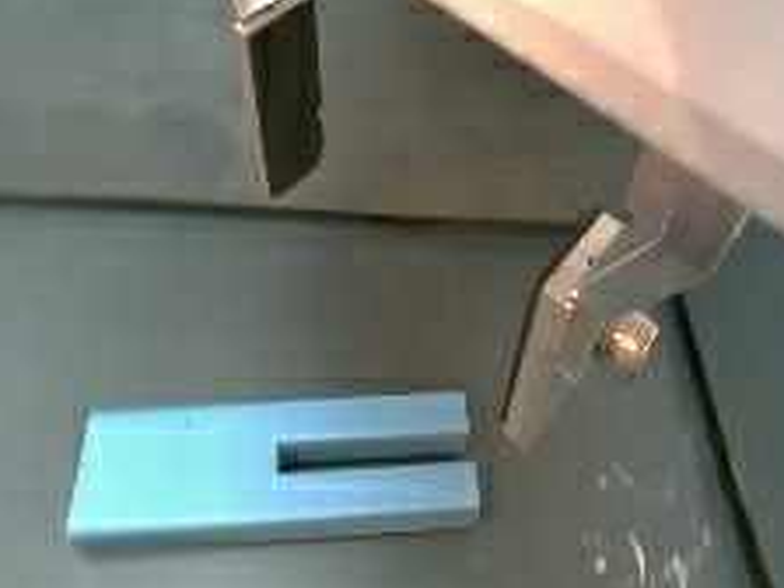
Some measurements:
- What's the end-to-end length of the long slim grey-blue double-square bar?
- 14.9 cm
